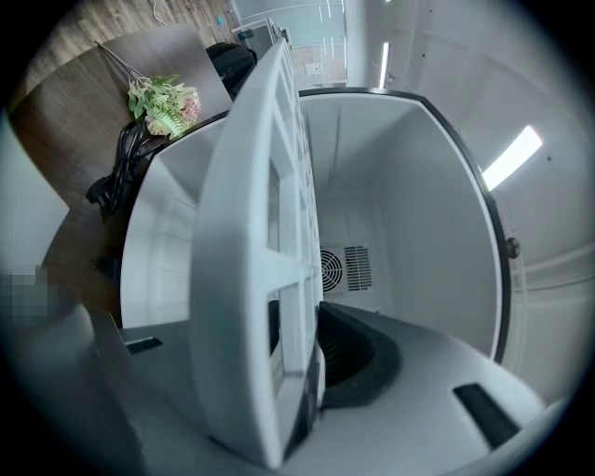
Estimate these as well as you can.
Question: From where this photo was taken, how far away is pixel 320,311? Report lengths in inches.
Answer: I'd estimate 3.7 in.

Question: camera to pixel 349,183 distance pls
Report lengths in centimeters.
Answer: I'd estimate 26.9 cm.

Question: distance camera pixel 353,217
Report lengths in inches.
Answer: That's 10.9 in.

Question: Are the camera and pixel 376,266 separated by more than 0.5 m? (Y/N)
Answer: N

